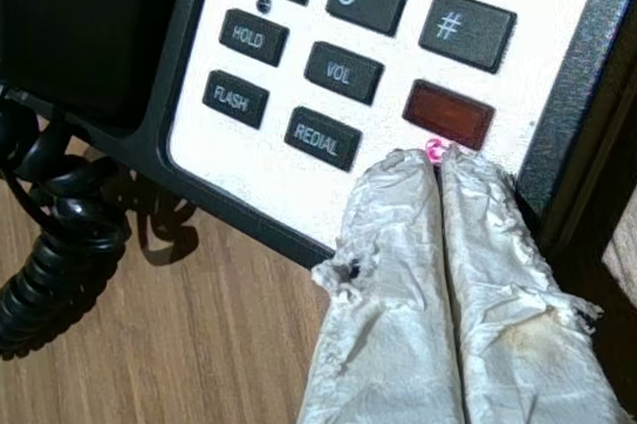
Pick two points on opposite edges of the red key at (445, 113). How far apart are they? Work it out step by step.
Actual span ≈ 1.5 cm
Edges: (409, 99), (488, 130)
Span in pixels = sqrt((488 - 409)^2 + (130 - 99)^2) = 85 px
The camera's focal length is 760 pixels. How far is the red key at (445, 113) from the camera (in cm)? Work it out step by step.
Depth = focal length * actual span / span in pixels = 760 * 1.5 / 85 = 13.4 cm
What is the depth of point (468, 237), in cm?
10.1
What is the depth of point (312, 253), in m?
0.140
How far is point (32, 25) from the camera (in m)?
0.144
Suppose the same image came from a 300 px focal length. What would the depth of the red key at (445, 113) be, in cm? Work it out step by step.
Depth = focal length * actual span / span in pixels = 300 * 1.5 / 85 = 5.3 cm
